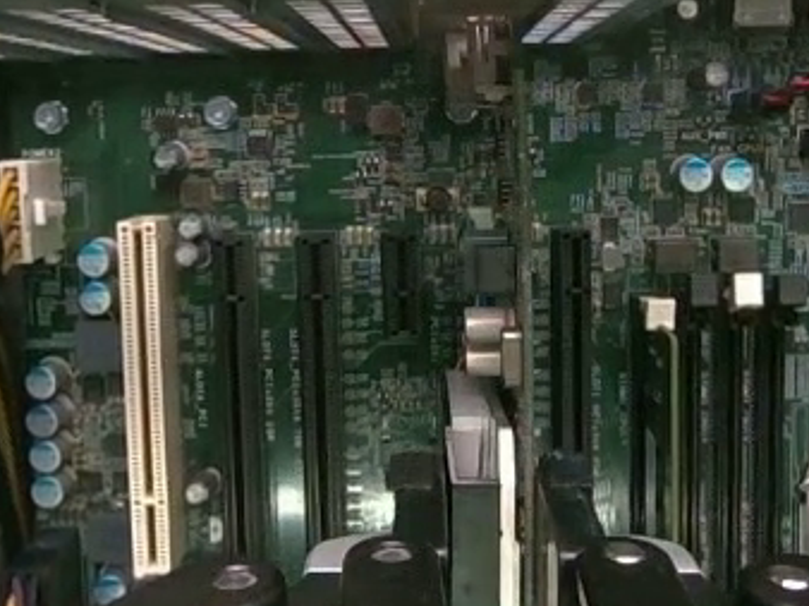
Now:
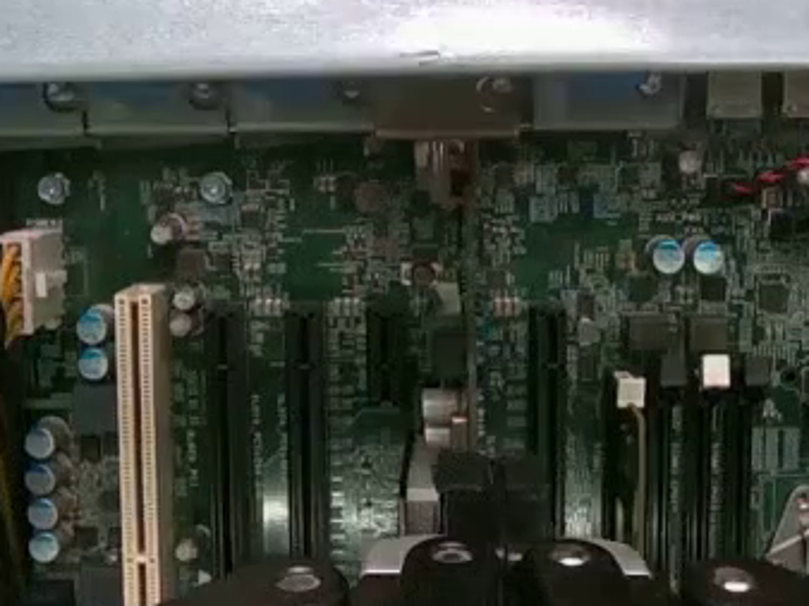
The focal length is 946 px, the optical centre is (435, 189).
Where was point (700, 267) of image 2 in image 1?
[728, 184]
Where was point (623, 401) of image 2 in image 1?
[652, 322]
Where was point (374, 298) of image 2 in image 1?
[389, 225]
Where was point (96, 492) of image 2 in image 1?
[100, 435]
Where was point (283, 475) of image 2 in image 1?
[296, 413]
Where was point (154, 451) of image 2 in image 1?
[161, 387]
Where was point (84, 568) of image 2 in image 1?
[90, 515]
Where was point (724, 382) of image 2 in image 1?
[756, 301]
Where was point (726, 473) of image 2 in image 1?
[757, 401]
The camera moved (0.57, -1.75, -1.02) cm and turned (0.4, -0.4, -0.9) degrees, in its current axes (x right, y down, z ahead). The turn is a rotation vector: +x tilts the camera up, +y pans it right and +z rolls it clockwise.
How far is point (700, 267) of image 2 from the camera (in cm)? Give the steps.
Same point in image 1: (728, 184)
Lens distortion: small
With the camera's turn undone = (728, 184) rotated by (-0.4, 0.4, 0.9) degrees = (735, 195)
Parallax in y = 195 - 267 = -72 px
Pixels from centre = 195 - 189 = 6 px
Depth = (focal length * move down - pixels from centre * move ahead) / parallax = (946 * (-1.75) - 6 * (-1.02)) / (-72) = (-1655.5 - (-6.12)) / (-72) = -1649.38 / (-72) = 22.9 cm
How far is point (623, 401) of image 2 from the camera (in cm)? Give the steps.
Same point in image 1: (652, 322)
Lens distortion: small
With the camera's turn undone = (652, 322) rotated by (-0.4, 0.4, 0.9) degrees = (657, 332)
Parallax in y = 332 - 401 = -69 px
Pixels from centre = 332 - 189 = 143 px
Depth = (focal length * move down - pixels from centre * move ahead) / parallax = (946 * (-1.75) - 143 * (-1.02)) / (-69) = (-1655.5 - (-145.86)) / (-69) = -1509.64 / (-69) = 21.9 cm
